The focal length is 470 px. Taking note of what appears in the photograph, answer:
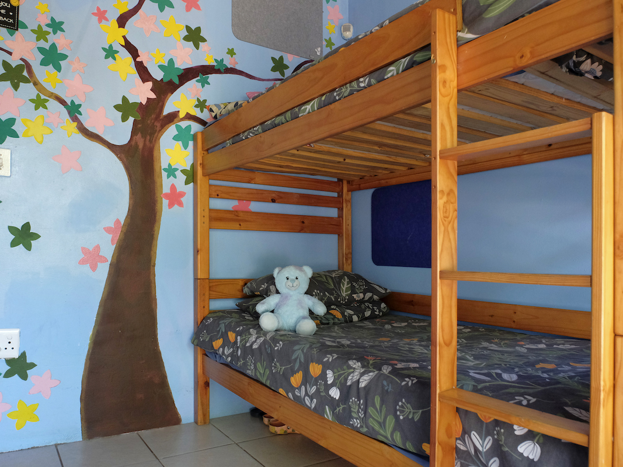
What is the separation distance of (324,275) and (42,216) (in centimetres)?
143

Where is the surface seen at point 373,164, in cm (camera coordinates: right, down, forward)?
(33, -36, 247)

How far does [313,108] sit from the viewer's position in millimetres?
1640

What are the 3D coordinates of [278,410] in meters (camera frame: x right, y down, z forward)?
(-0.13, 0.68, 1.78)

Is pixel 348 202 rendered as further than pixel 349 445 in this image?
Yes

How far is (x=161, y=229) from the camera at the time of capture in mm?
2436

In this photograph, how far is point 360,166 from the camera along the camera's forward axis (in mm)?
2567

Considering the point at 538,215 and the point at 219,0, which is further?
the point at 219,0

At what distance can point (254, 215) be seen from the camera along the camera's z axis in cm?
270

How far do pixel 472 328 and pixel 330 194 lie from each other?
1.31m

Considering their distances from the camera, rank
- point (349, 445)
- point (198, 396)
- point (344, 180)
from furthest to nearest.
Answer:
point (344, 180)
point (198, 396)
point (349, 445)

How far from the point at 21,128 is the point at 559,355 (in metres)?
2.37

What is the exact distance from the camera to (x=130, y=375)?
7.62ft

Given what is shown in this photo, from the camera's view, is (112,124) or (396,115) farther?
(112,124)

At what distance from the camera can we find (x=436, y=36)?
43.5 inches

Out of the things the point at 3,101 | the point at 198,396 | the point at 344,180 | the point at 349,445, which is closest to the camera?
the point at 349,445

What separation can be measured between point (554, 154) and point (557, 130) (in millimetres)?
1314

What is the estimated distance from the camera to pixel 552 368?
4.49ft

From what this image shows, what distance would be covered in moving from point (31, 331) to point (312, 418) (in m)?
1.39

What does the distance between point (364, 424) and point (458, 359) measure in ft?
1.23

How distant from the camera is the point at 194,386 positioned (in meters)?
2.51

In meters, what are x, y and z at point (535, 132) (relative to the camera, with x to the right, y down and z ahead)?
(0.41, -0.19, 0.87)

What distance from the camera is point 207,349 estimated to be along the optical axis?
2.32 m
